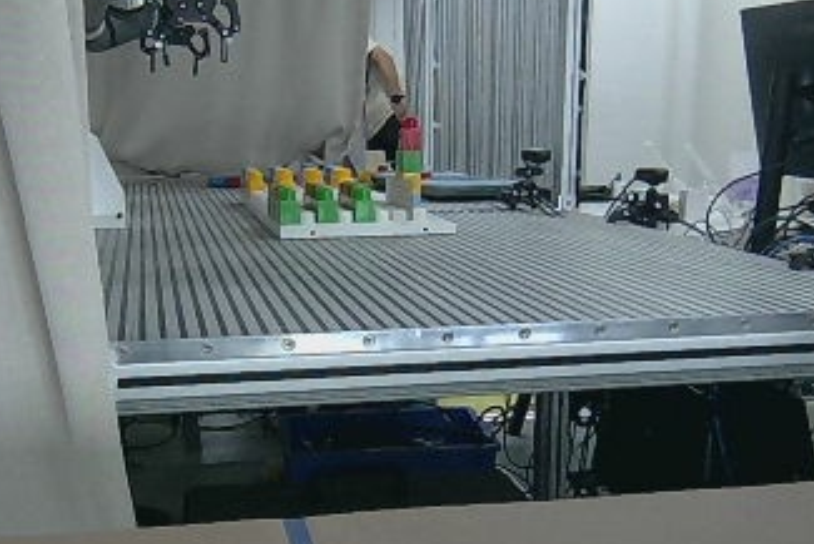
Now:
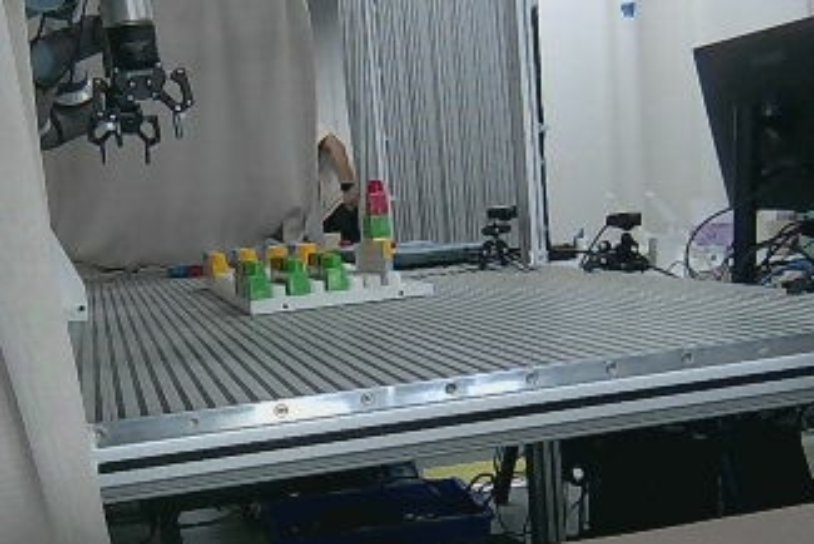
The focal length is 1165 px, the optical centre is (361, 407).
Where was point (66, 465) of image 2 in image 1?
[86, 381]
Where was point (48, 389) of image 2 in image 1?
[76, 311]
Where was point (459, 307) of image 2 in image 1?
[479, 250]
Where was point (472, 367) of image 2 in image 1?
[471, 318]
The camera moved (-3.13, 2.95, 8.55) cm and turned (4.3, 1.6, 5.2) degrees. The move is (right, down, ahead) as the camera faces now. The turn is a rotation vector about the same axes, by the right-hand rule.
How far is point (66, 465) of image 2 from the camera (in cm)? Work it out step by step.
Match in image 1: (86, 381)
Lens distortion: small
Without the rotation = (86, 381) rotated by (-4.3, -1.6, -5.2) degrees = (54, 495)
Shift in y = 495 - 465 = 30 px
Pixels from centre = 495 - 407 = 88 px
Depth = (focal length · move down - pixels from centre · move ahead) / shift = (1165 · 2.95 - 88 · 8.55) / 30 = (3436.75 - 752.4) / 30 = 2684.35 / 30 = 89.5 cm
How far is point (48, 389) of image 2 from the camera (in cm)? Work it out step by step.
Match in image 1: (76, 311)
Lens distortion: small
Without the rotation = (76, 311) rotated by (-4.3, -1.6, -5.2) degrees = (38, 426)
Shift in y = 426 - 389 = 37 px
Pixels from centre = 426 - 407 = 19 px
Depth = (focal length · move down - pixels from centre · move ahead) / shift = (1165 · 2.95 - 19 · 8.55) / 37 = (3436.75 - 162.45) / 37 = 3274.3 / 37 = 88.5 cm
